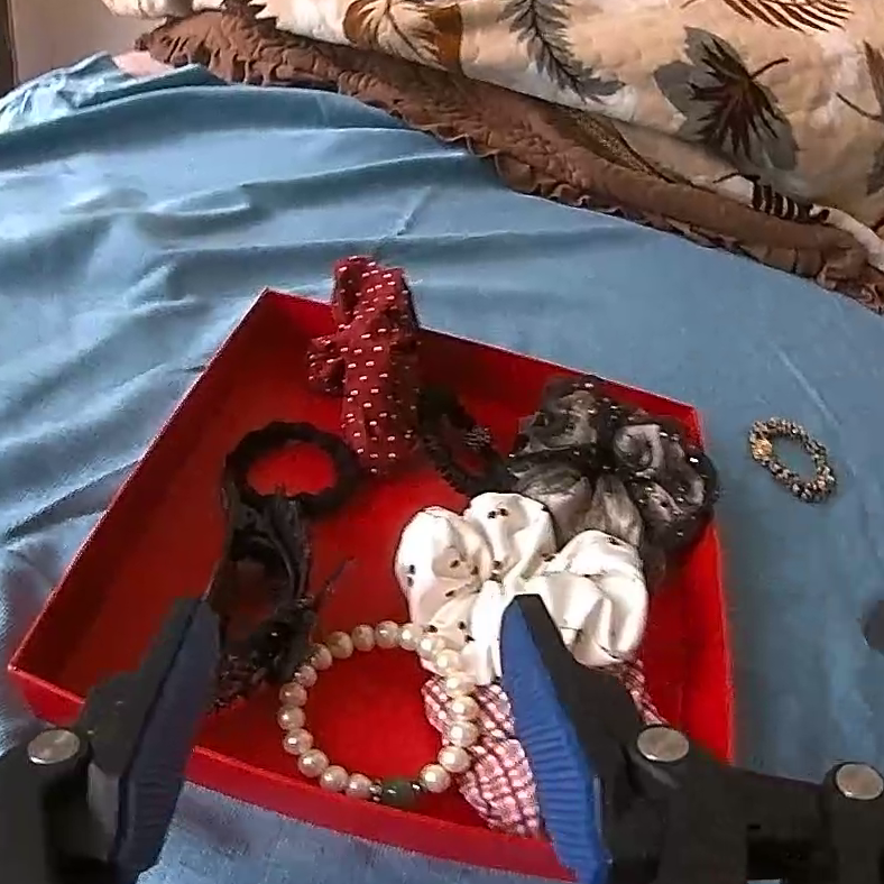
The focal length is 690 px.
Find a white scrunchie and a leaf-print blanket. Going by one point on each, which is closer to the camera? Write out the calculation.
White scrunchie: at (462, 569), depth ≈ 24.6 cm
Leaf-print blanket: at (792, 57), depth ≈ 44.1 cm
Comparison: 24.6 < 44.1
Closer: white scrunchie
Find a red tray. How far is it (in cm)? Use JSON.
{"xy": [156, 543], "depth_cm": 26.5}
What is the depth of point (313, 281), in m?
0.427
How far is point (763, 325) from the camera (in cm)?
46.7
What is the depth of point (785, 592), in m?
0.291
